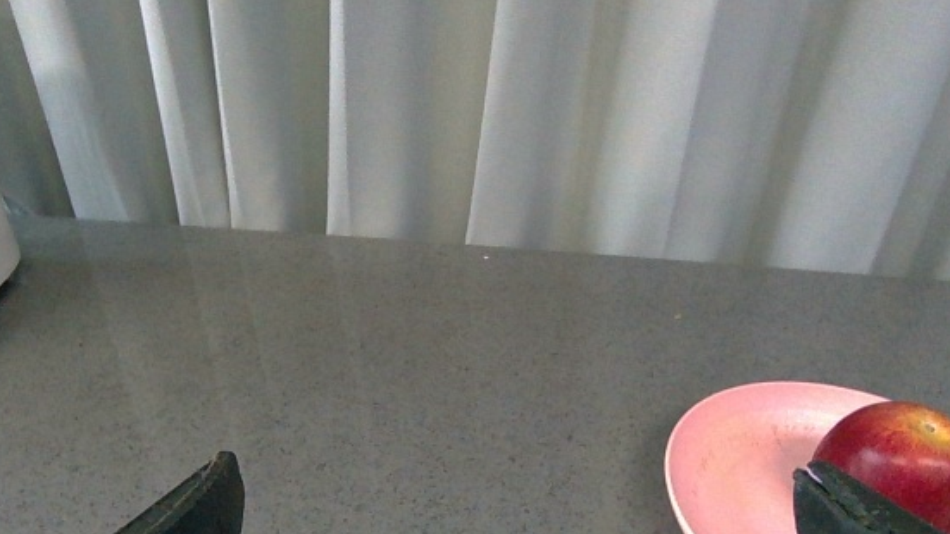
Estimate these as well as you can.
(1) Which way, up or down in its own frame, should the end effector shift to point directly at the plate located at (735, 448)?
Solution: down
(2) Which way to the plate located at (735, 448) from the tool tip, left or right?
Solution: right
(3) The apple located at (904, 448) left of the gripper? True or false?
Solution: False.
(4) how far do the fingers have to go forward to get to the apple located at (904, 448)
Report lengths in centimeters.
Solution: 21.0
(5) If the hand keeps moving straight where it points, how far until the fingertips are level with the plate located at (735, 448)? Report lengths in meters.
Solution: 0.278
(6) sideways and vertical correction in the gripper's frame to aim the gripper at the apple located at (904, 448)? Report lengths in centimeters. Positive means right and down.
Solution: 23.6, 16.6
